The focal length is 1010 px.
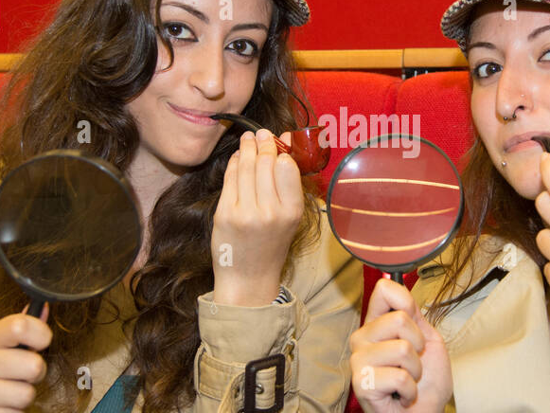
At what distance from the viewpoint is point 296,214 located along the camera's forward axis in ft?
3.93

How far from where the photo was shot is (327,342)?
4.57 feet

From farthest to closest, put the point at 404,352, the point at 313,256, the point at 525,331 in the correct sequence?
the point at 313,256
the point at 525,331
the point at 404,352

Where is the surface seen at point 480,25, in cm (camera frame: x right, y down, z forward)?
(26, -23, 126)

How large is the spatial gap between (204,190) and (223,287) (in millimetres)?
319

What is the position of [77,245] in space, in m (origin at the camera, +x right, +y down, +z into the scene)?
(-0.18, 0.04, 0.94)

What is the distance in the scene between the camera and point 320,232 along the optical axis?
4.84 ft

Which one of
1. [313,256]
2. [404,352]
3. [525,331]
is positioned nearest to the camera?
[404,352]

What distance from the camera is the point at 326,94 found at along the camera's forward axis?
158 cm

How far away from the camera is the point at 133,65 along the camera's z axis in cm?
138

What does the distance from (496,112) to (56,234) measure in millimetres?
541

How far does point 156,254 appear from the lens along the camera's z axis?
1436 millimetres

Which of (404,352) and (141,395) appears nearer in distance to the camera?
(404,352)

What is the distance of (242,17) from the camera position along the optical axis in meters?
1.38

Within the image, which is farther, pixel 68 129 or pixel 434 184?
pixel 68 129

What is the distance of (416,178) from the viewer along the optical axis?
1.06 m

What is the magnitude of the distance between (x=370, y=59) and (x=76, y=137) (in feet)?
1.71

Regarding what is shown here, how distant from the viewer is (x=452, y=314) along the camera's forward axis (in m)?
1.30

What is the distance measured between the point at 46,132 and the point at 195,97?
0.76ft

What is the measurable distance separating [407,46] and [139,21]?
0.84 meters

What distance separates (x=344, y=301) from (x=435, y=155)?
443 mm

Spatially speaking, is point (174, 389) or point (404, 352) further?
point (174, 389)

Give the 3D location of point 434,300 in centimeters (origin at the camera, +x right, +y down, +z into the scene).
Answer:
(21, 12, 131)
